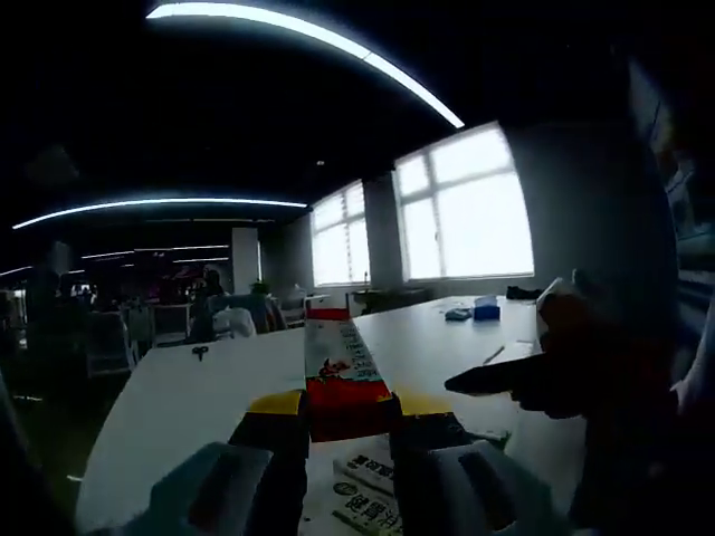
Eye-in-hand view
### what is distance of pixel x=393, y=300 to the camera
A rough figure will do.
I'd estimate 3.10 m.

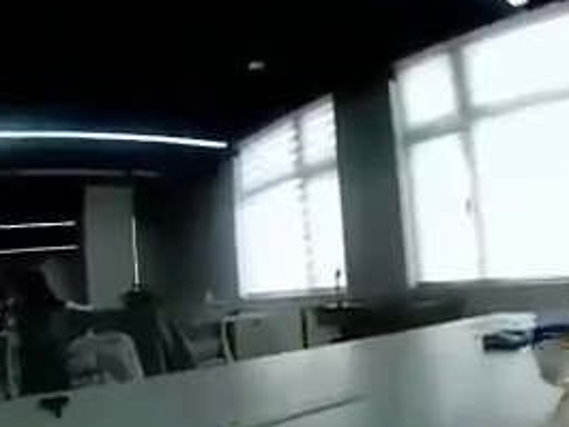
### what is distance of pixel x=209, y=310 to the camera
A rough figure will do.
I'd estimate 3.58 m.

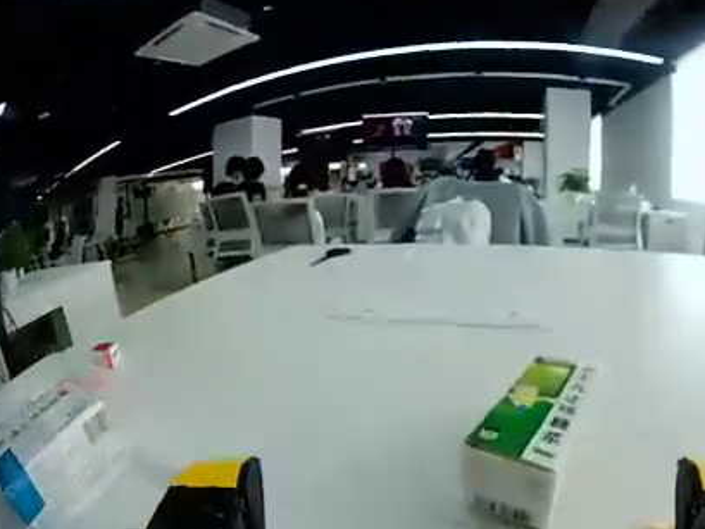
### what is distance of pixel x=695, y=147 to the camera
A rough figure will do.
I'd estimate 2.43 m.

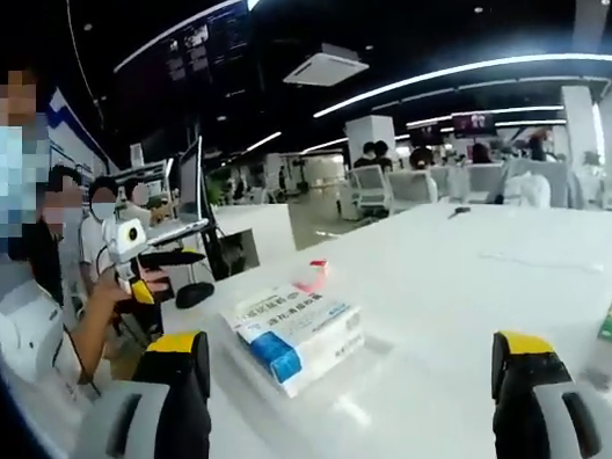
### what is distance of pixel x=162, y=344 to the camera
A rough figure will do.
I'd estimate 0.09 m.

